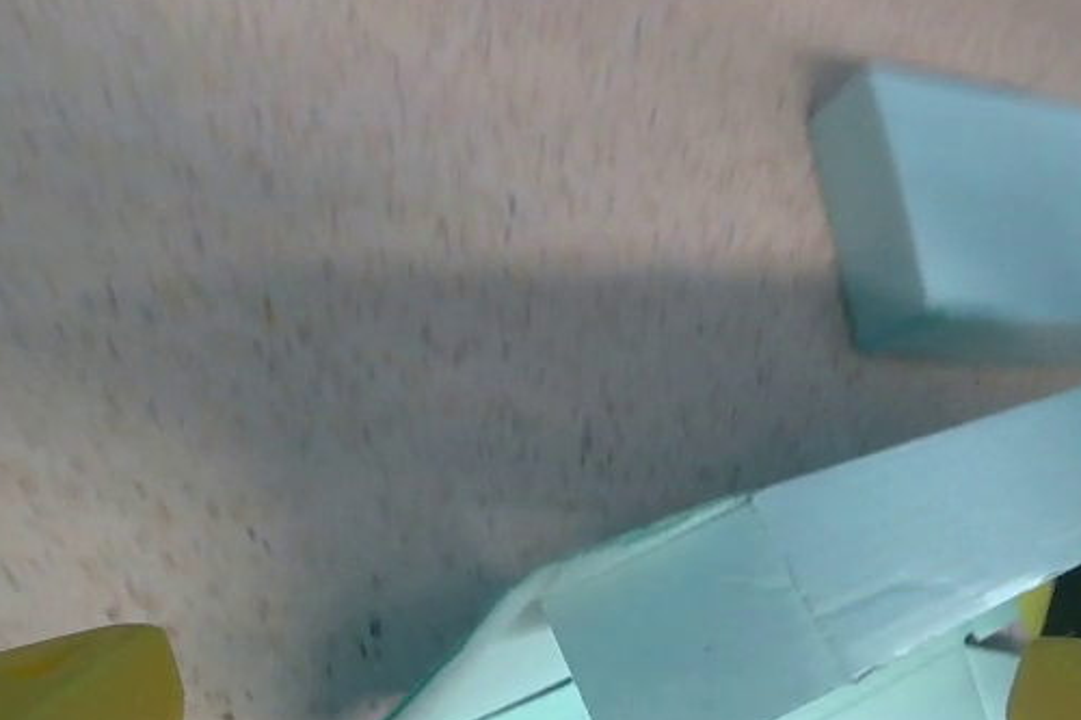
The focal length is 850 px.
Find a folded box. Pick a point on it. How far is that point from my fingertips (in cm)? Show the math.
Where the fingertips would meet: at (592, 675), depth ≈ 9.3 cm
Folded box: at (1004, 217), depth ≈ 32.1 cm
Ahead = object depth − fingertip depth = 32.1 − 9.3 = 22.8 cm
Right of the fingertips ≈ 16.1 cm
Down from the fingertips ≈ -9.1 cm
Straight-line distance = √(ahead² + right² + down²) = √(22.8² + 16.1² + (-9.1)²) = 29.4 cm
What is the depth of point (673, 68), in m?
0.333
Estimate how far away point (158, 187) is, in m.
0.240
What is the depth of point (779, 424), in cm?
30.2
